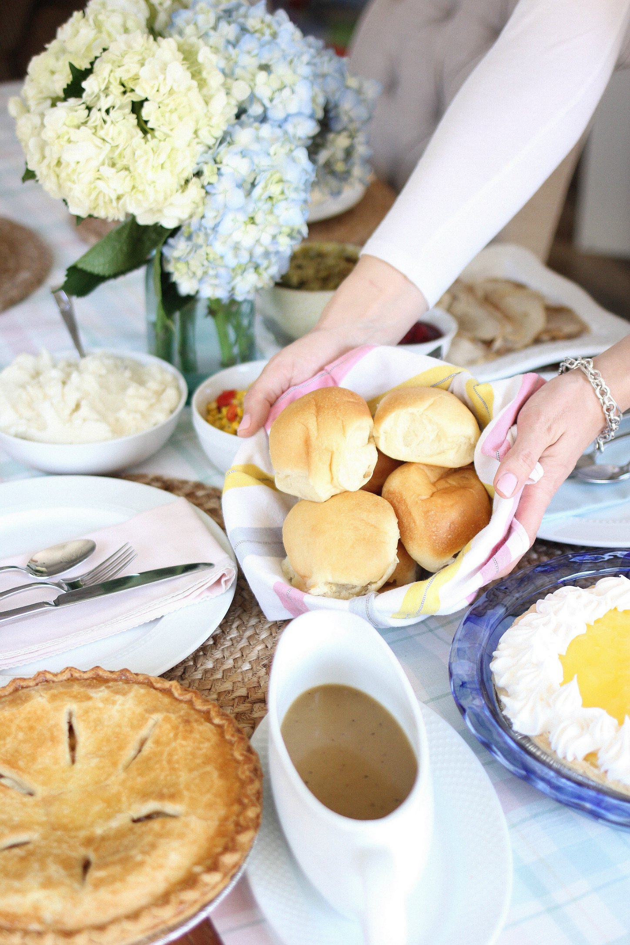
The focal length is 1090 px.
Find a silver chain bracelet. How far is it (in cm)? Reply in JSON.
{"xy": [600, 395], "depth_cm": 75.7}
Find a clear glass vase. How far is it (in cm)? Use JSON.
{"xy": [200, 334], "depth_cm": 96.7}
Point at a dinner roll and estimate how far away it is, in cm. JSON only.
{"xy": [340, 544], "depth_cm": 67.0}
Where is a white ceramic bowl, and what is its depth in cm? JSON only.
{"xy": [208, 393], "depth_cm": 89.7}
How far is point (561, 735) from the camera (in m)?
0.599
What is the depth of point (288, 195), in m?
0.833
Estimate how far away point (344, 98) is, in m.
0.920
